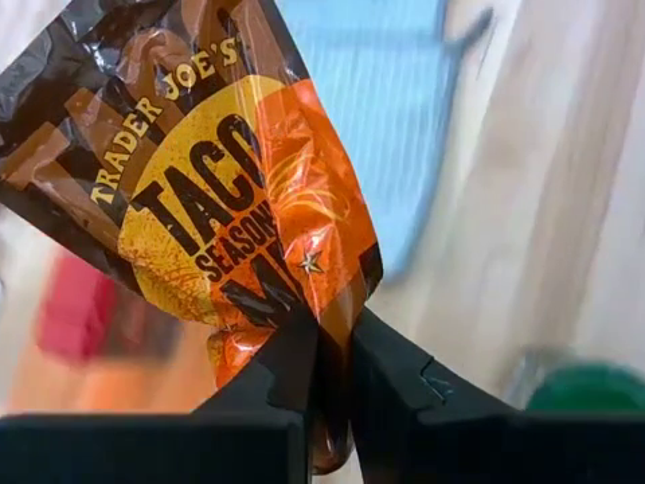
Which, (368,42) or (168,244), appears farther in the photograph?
(368,42)

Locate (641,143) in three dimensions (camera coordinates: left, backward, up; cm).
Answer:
(-17.8, -25.6, 5.5)

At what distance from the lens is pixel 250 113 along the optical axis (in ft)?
0.334

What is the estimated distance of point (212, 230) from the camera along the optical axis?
10.8 centimetres

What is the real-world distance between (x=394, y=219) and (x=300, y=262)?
0.198 metres

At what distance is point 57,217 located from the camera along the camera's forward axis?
0.107m

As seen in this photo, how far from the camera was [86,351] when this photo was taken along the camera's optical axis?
0.782 ft

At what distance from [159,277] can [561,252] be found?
230 mm

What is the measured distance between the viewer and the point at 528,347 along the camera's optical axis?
25.0 cm

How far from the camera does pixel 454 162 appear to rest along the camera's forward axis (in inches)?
11.14

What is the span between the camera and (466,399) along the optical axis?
0.062 meters

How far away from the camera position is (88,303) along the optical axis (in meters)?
0.241

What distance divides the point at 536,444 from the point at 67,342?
26.5 cm

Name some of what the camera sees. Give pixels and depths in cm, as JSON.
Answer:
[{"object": "taco packet", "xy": [204, 202], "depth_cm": 10.8}]

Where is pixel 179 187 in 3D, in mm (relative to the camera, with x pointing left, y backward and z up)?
(36, -108, 14)

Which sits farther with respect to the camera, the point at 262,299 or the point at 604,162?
the point at 604,162

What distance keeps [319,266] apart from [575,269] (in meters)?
0.217

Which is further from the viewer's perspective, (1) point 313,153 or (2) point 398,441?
(1) point 313,153
